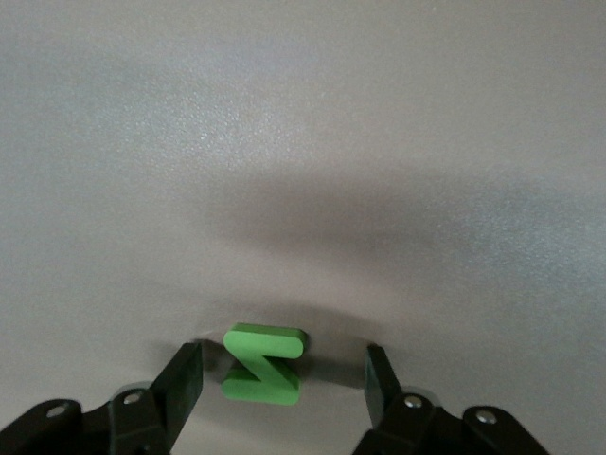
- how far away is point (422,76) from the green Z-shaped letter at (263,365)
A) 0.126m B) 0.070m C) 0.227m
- A
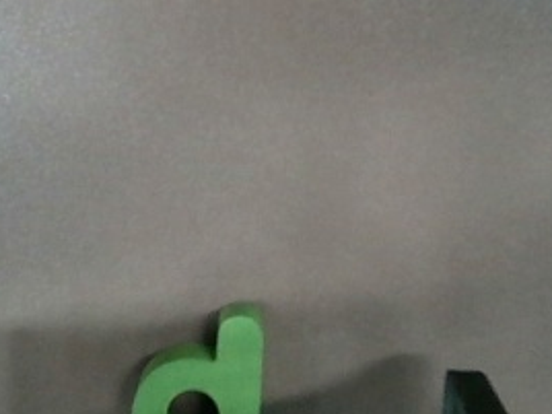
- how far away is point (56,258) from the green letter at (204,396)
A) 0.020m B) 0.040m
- B
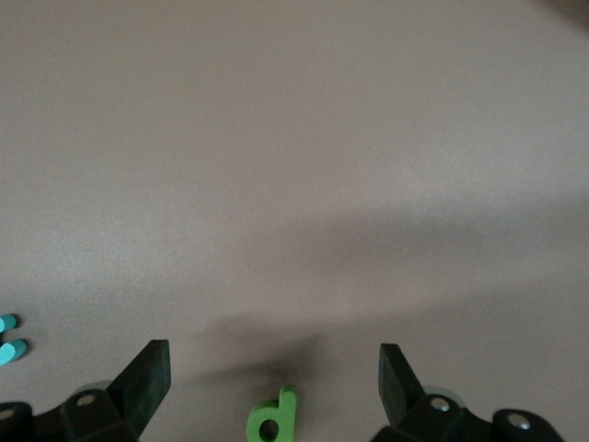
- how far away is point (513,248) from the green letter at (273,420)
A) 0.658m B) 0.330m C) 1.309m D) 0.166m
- D
